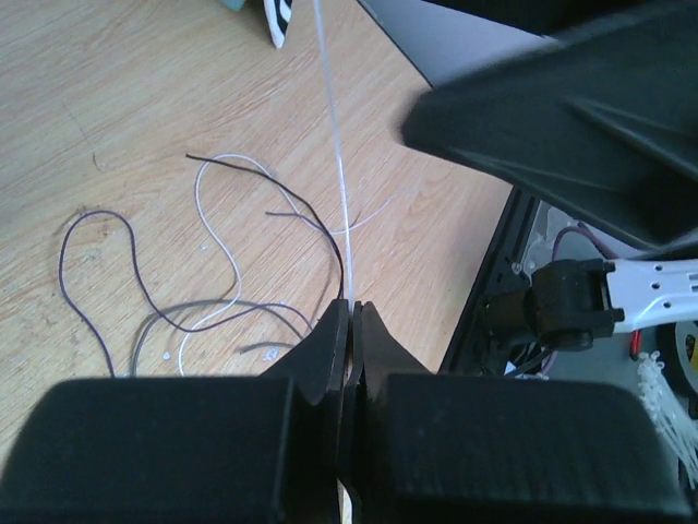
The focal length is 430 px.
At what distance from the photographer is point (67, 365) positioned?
0.284 metres

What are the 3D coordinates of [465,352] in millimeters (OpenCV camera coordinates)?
(131, 101, 482)

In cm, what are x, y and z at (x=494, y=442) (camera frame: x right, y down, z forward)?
(1.1, 1.3, 3.1)

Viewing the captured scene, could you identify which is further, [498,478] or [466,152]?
[466,152]

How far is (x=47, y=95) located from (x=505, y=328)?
1.607 ft

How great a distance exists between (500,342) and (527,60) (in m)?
0.464

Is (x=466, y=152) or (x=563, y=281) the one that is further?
(x=563, y=281)

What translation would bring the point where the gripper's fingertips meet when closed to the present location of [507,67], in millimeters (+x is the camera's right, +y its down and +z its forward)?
(41, -60, -58)

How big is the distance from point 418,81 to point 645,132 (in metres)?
0.531

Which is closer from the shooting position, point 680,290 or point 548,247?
point 680,290

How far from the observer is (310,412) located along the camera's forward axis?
42mm

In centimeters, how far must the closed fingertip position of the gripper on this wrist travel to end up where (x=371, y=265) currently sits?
30.5

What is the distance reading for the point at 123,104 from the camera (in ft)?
1.160

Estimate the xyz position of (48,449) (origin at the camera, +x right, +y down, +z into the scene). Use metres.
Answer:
(-0.022, 0.014, 0.031)

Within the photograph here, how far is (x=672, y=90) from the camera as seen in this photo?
94mm

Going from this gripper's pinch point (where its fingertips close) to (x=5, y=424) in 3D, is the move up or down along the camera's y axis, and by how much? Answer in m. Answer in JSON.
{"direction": "down", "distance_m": 0.081}

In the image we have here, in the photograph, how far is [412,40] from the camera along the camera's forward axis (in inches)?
24.99

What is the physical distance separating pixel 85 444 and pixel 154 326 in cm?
31.9

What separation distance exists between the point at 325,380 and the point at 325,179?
1.276 feet

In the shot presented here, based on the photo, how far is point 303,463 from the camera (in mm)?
49

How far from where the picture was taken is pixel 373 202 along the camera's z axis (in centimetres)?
47.9

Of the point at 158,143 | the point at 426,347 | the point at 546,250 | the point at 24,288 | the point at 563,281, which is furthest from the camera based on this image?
the point at 546,250

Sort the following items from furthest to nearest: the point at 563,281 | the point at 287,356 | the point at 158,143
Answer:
the point at 563,281 > the point at 158,143 > the point at 287,356

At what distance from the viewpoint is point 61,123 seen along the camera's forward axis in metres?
0.323

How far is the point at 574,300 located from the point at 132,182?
411mm

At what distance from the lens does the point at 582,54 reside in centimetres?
8.8

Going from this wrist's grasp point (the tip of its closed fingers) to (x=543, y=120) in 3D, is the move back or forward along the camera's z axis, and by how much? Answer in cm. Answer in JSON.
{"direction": "back", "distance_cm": 4.9}
